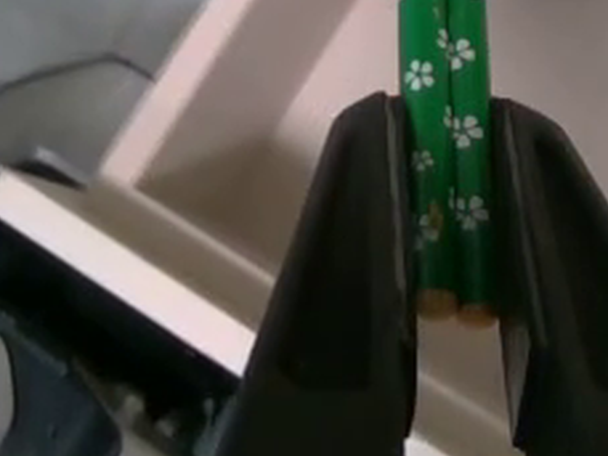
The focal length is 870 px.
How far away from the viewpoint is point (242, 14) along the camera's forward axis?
0.39 meters

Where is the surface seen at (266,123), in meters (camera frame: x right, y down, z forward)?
(-0.021, -0.062, 0.510)

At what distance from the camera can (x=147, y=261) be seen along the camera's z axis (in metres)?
0.36

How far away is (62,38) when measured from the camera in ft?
3.32

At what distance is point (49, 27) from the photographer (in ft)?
3.33

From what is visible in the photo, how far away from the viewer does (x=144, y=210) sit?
395 mm

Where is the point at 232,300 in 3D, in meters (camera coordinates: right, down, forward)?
(-0.029, 0.030, 0.375)

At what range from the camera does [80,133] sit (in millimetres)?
727

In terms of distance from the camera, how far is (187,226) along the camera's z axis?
1.298 ft

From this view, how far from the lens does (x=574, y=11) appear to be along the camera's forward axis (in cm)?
50.4

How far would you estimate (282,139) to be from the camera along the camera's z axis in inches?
20.91

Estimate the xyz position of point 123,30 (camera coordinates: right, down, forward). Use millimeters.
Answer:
(-203, -226, 993)
